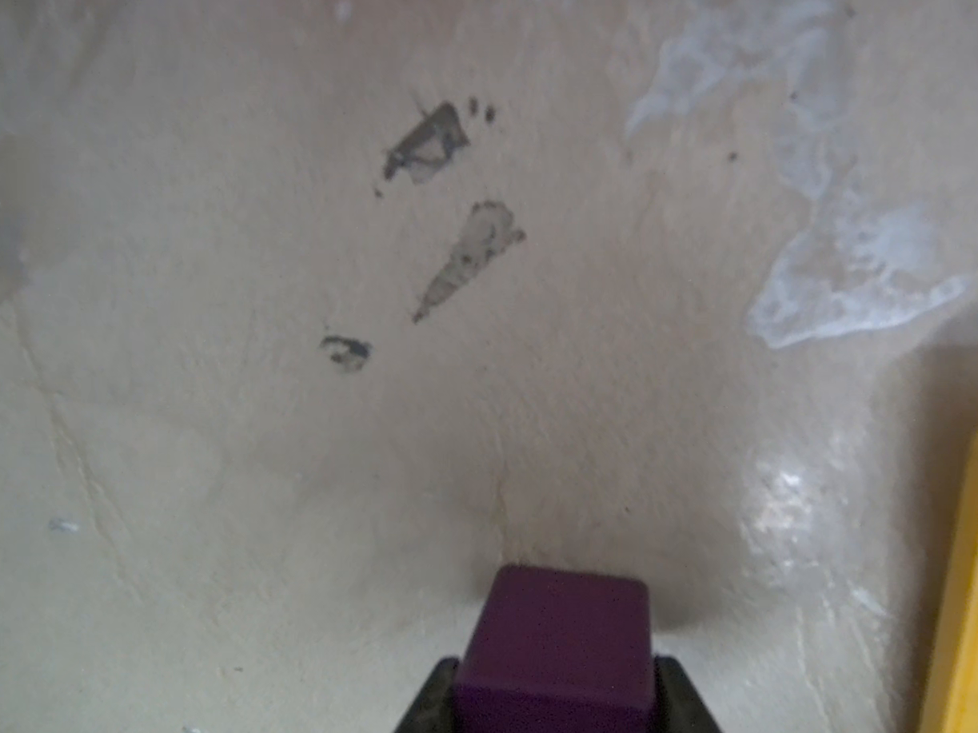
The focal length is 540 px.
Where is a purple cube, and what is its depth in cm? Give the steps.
Position in the image: (553, 678)
Edges: (453, 698), (650, 721)
Apparent size = √((650 - 453)² + (721 - 698)²) = 198 px
Actual size ≈ 2.9 cm
Depth = focal length · actual size / apparent size = 540 · 2.9 / 198 = 7.9 cm
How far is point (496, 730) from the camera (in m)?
0.079
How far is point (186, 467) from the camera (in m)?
0.113
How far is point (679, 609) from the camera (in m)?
0.107
